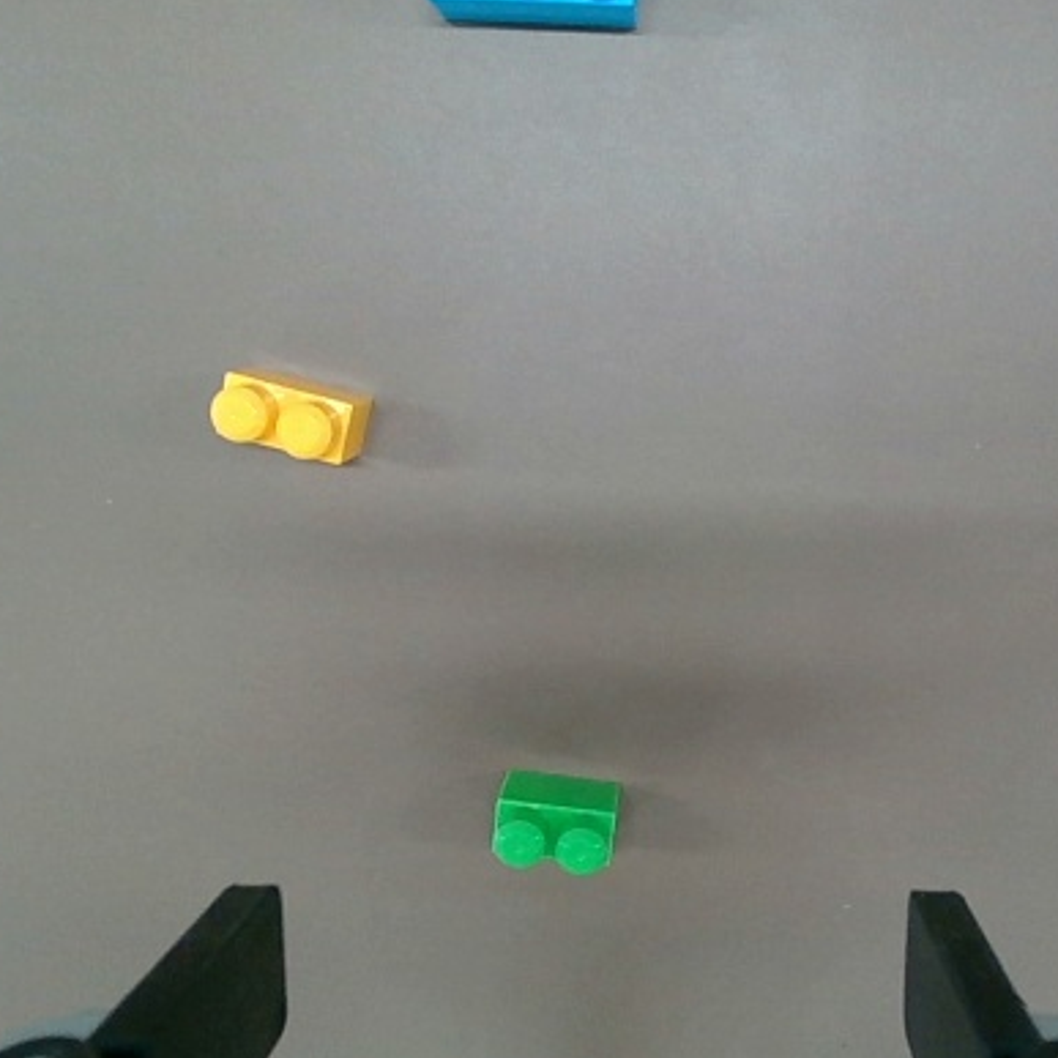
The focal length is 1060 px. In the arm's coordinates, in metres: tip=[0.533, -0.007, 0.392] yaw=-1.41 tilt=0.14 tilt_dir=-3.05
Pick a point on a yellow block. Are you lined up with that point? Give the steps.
Yellow block: pixel (304, 419)
Where the gripper would land: (654, 464)
Gap right in the picture ≈ -0.166 m
Gap up in the picture ≈ 0.033 m
Picture right, in the arm's axes = (cos(yaw), sin(yaw)) = (cos(-1.41), sin(-1.41)) = (0.160, -0.987)
Picture up, in the arm's axes = (-sin(yaw), cos(yaw)) = (0.987, 0.160)
Move = gap right × picture right + gap up × picture up = -0.166 × (0.160, -0.987) + 0.033 × (0.987, 0.160) = (0.006, 0.169) m
Target = tip + move = (0.533, -0.007) + (0.006, 0.169) = (0.539, 0.162) m
Distance to move = √(0.006² + 0.169²) = 0.169 m
Lined up (within 0.02 m)? 0.169 ≥ 0.02, so no
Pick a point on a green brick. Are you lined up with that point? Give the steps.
Green brick: pixel (553, 816)
Where the gripper would land: (654, 464)
Gap right in the picture ≈ -0.056 m
Gap up in the picture ≈ -0.176 m
Picture right, in the arm's axes = (cos(yaw), sin(yaw)) = (cos(-1.41), sin(-1.41)) = (0.160, -0.987)
Picture up, in the arm's axes = (-sin(yaw), cos(yaw)) = (0.987, 0.160)
Move = gap right × picture right + gap up × picture up = -0.056 × (0.160, -0.987) + (-0.176) × (0.987, 0.160) = (-0.183, 0.027) m
Target = tip + move = (0.533, -0.007) + (-0.183, 0.027) = (0.350, 0.020) m
Distance to move = √((-0.183)² + 0.027²) = 0.185 m
Lined up (within 0.02 m)? 0.185 ≥ 0.02, so no
